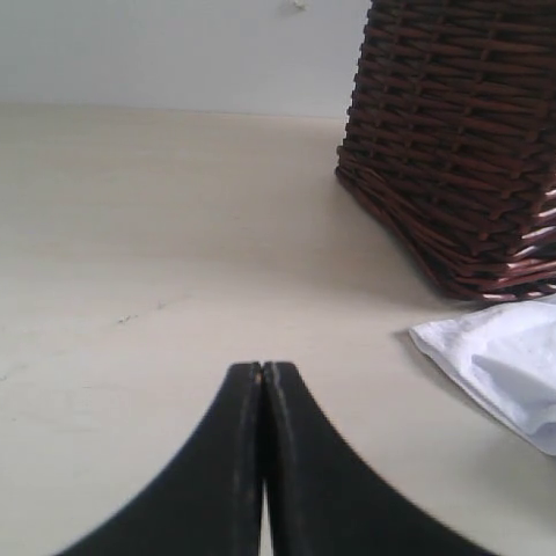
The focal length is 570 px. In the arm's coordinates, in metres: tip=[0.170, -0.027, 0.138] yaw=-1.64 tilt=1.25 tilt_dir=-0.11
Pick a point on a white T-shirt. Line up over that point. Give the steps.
White T-shirt: at (548, 371)
Where the gripper would land: below the picture
Error right in the picture ≈ 0.205 m
Error up in the picture ≈ 0.164 m
Picture right, in the arm's axes = (cos(yaw), sin(yaw)) = (cos(-1.64), sin(-1.64)) = (-0.069, -0.998)
Picture up, in the arm's axes = (-sin(yaw), cos(yaw)) = (0.998, -0.069)
Move = error right × picture right + error up × picture up = 0.205 × (-0.069, -0.998) + 0.164 × (0.998, -0.069) = (0.150, -0.216) m
New position = tip + move = (0.170, -0.027) + (0.150, -0.216) = (0.320, -0.243) m
Distance to move = √(0.150² + (-0.216)²) = 0.263 m
Lined up before moving (within 0.02 m)? 0.263 ≥ 0.02, so no
